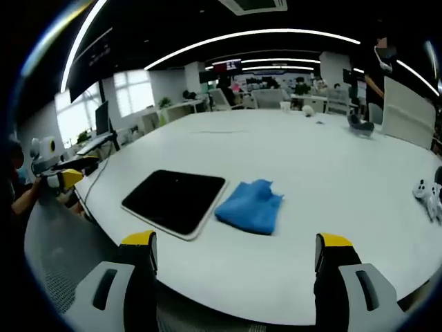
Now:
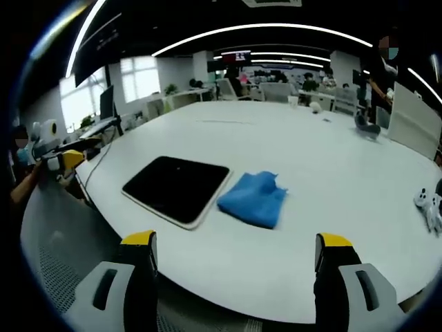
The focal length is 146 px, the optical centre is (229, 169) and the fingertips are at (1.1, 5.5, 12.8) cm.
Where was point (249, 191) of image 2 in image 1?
[245, 200]
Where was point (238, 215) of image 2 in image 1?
[236, 224]
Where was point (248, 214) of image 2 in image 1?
[245, 222]
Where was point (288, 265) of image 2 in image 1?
[287, 269]
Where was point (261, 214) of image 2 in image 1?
[258, 222]
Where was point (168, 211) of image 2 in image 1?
[167, 223]
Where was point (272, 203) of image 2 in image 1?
[267, 210]
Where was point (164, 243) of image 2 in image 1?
[165, 254]
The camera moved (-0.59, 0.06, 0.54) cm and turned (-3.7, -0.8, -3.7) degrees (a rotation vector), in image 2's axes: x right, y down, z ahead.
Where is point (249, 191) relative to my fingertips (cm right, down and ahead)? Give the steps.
Same point in image 1: (245, 200)
Lens distortion: small
With the camera's turn undone = (245, 200) rotated by (3.7, 0.8, 3.7) degrees = (245, 191)
Shift in x = 245 - 249 = -4 px, too small to triangulate
Depth by eye: about 22.7 cm
Right of the camera = (x - centre x) * depth / focal length = (249 - 229) * 22.7 / 146 = 3.1 cm
Down from the camera = (y - centre y) * depth / focal length = (191 - 169) * 22.7 / 146 = 3.4 cm
Offset = (right, down, depth) - fingertips = (3.1, 3.4, 22.7) - (1.1, 5.5, 12.8) = (2.0, -2.1, 9.9) cm
Between the fingers? no
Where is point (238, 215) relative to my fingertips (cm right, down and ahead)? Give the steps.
Same point in image 1: (236, 224)
Lens distortion: small
With the camera's turn undone = (236, 224) rotated by (3.7, 0.8, 3.7) degrees = (235, 214)
Shift in x = 235 - 238 = -3 px, too small to triangulate
Depth by eye: about 20.9 cm
Right of the camera: about 1.4 cm
Down from the camera: about 6.8 cm
Offset = (right, down, depth) - fingertips = (1.4, 6.8, 20.9) - (1.1, 5.5, 12.8) = (0.3, 1.3, 8.1) cm
Between the fingers? no
